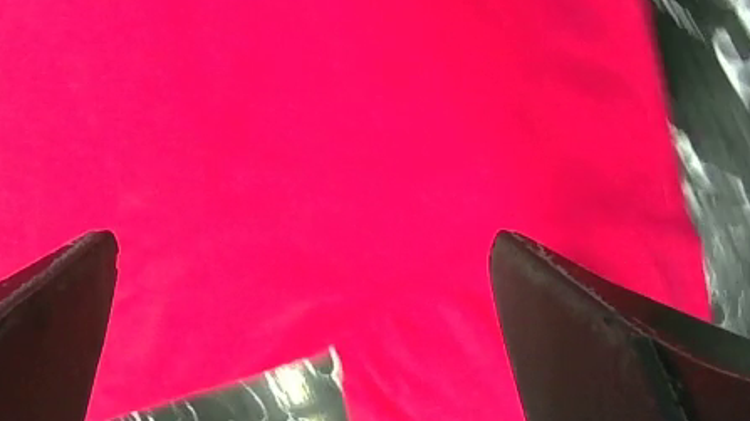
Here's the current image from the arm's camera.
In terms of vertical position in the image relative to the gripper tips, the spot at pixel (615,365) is further down.
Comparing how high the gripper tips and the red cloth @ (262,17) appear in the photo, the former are lower.
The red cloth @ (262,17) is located 24cm from the end effector's fingertips.
